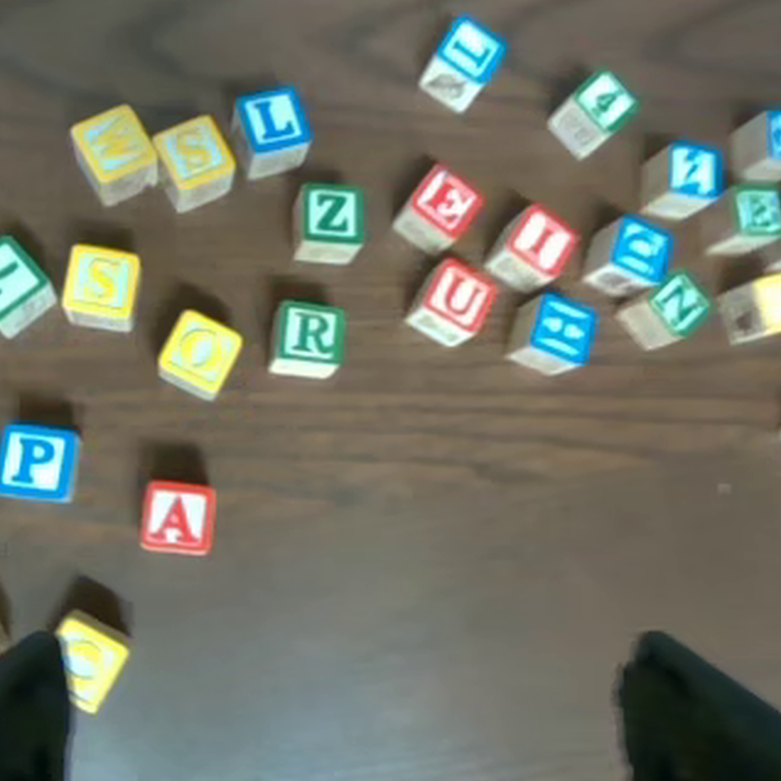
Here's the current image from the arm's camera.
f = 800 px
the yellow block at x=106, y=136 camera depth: 37 centimeters
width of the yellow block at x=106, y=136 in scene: 3 centimeters
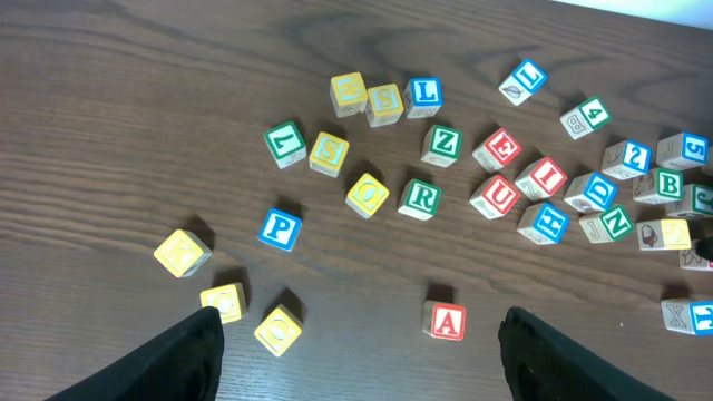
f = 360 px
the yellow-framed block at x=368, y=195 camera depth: 34 centimeters
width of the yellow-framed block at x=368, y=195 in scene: 3 centimeters
